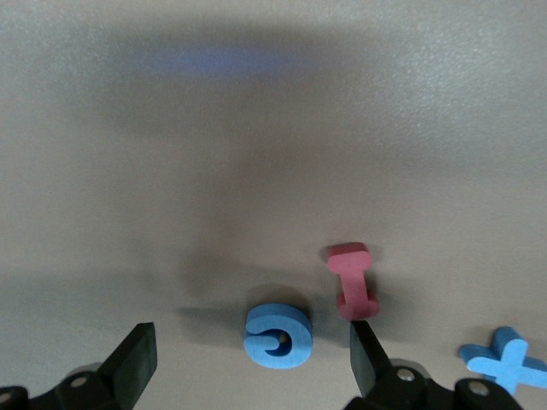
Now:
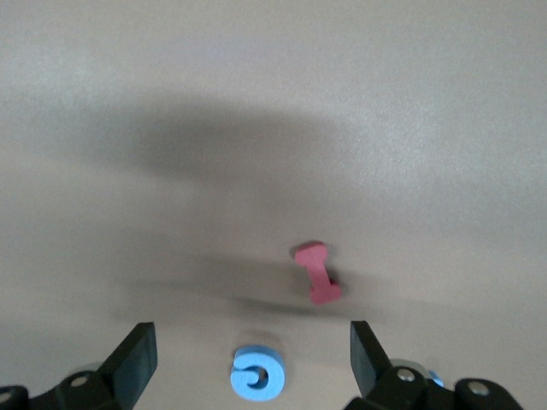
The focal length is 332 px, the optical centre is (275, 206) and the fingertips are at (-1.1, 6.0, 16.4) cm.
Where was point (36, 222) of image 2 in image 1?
out of view
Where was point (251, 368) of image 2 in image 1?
[269, 332]
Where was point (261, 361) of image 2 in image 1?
[281, 324]
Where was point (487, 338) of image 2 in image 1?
out of view
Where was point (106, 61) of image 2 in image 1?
out of view
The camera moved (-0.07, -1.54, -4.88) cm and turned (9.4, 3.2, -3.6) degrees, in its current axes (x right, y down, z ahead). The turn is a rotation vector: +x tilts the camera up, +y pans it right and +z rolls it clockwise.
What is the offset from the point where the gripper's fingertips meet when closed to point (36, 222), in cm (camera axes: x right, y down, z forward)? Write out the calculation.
In image 1: out of view, so can't triangulate
Depth ≈ 17.9 cm
Right of the camera ≈ -13.1 cm
Down from the camera ≈ 0.9 cm
Offset = (right, down, depth) − fingertips = (-13.1, 0.9, 17.9) − (-1.1, 6.0, 16.4) = (-12.0, -5.1, 1.5) cm
Between the fingers? no
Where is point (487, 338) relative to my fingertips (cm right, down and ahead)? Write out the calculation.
In image 1: out of view, so can't triangulate
Depth ≈ 17.7 cm
Right of the camera ≈ 11.5 cm
Down from the camera ≈ 7.2 cm
Offset = (right, down, depth) − fingertips = (11.5, 7.2, 17.7) − (-1.1, 6.0, 16.4) = (12.6, 1.2, 1.3) cm
Between the fingers? no
